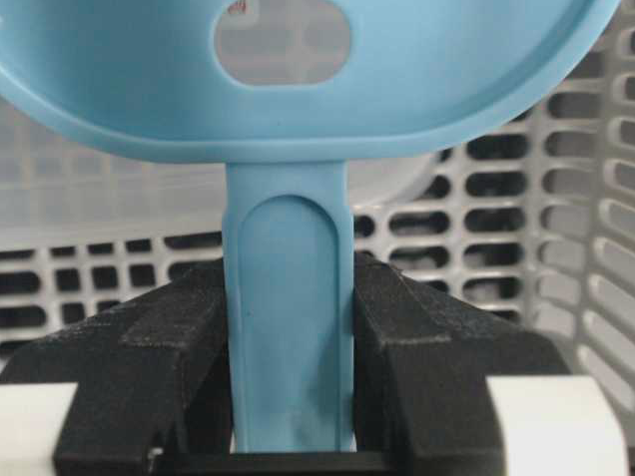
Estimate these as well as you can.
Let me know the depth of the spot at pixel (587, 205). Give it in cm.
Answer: about 24.0 centimetres
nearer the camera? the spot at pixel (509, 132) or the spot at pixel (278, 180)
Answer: the spot at pixel (278, 180)
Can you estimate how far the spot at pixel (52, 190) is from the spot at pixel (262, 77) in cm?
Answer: about 6.2 centimetres
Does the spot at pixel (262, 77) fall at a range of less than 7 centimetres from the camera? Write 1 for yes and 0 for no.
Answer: 0
